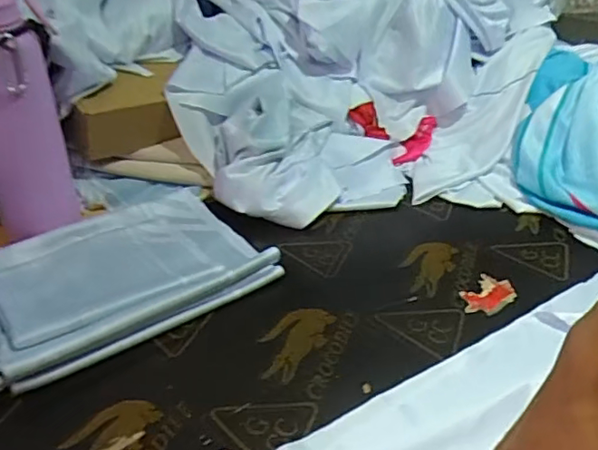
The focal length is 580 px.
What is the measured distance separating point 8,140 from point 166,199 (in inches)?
7.88

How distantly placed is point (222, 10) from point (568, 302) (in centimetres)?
59.9

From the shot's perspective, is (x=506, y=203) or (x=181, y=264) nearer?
(x=181, y=264)

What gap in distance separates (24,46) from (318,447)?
463mm

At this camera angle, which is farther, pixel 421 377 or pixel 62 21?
pixel 62 21

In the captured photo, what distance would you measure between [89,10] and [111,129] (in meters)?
0.14

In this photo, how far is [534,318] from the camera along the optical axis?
0.58 m

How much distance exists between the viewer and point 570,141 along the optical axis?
2.578 ft

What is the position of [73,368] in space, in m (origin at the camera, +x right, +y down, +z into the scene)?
(-0.205, 0.131, 0.521)

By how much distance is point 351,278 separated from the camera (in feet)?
2.14

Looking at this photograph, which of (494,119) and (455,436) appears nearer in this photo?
(455,436)

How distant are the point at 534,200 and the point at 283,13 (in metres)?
0.44

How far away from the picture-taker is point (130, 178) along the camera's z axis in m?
0.76

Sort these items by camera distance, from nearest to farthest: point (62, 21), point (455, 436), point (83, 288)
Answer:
point (455, 436) → point (83, 288) → point (62, 21)

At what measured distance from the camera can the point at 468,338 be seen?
568 mm

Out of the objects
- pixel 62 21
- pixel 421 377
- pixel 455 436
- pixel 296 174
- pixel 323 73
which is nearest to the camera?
pixel 455 436

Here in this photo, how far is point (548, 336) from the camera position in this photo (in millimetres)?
558

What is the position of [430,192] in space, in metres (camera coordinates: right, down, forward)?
(0.183, -0.045, 0.805)

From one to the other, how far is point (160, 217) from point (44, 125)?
16.7 centimetres

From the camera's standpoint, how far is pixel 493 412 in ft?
1.55

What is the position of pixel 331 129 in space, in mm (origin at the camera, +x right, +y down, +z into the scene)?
(47, -140, 851)

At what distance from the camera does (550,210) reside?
75.0cm

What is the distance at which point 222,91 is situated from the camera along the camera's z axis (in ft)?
2.53
